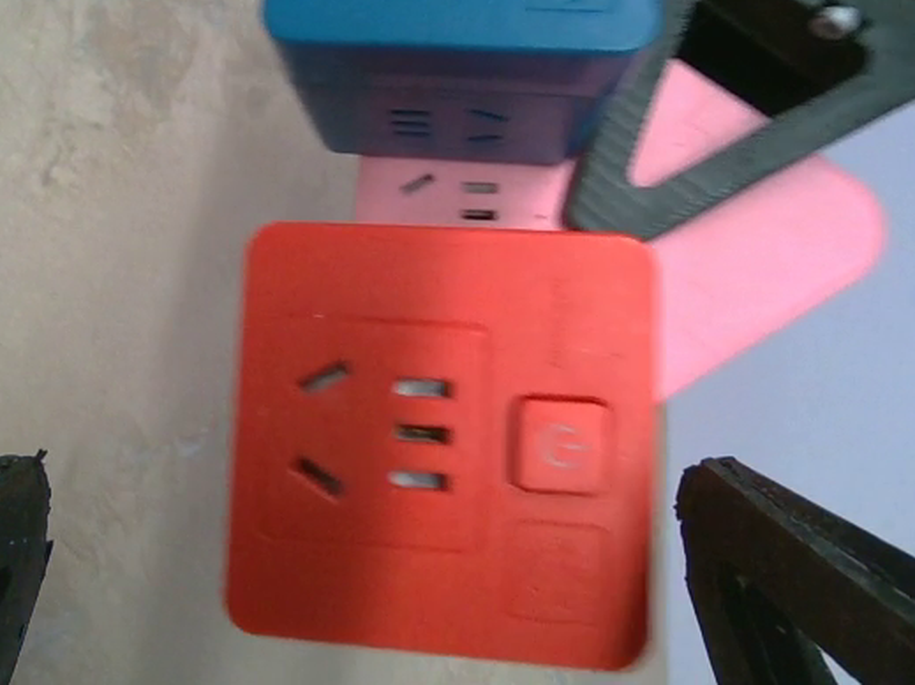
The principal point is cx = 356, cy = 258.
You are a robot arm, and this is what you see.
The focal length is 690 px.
From the gripper's fingertips, what is the position of the red cube adapter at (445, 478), in cm? Axes: x right, y down, z forward.
[1.2, -0.3, 0.0]
